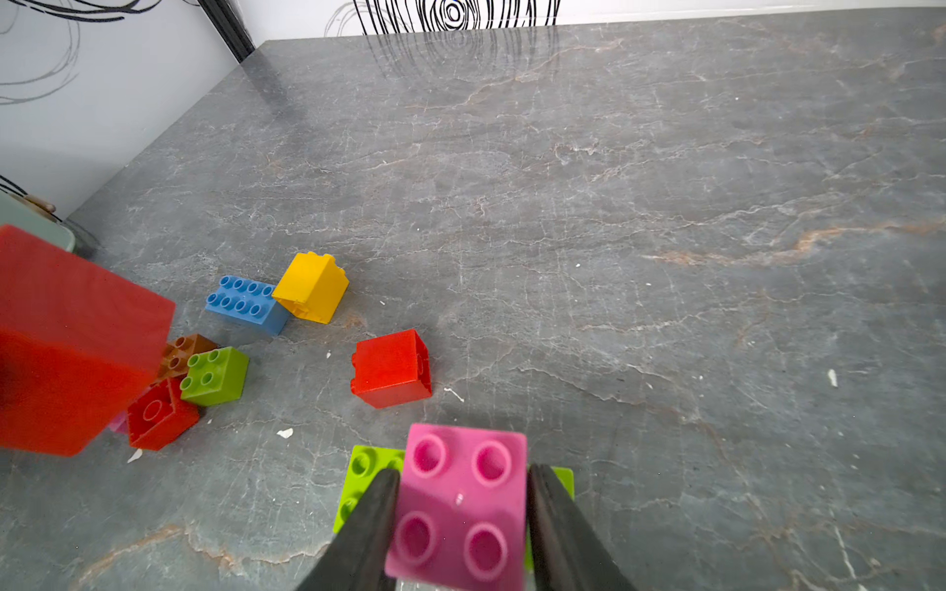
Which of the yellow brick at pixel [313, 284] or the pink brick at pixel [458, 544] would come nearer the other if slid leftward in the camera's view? The pink brick.
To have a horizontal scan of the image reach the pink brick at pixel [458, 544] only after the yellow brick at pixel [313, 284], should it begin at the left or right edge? Left.
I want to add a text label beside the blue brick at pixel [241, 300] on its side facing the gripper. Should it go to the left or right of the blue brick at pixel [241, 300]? Right.
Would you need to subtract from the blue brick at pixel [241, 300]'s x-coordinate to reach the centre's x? No.
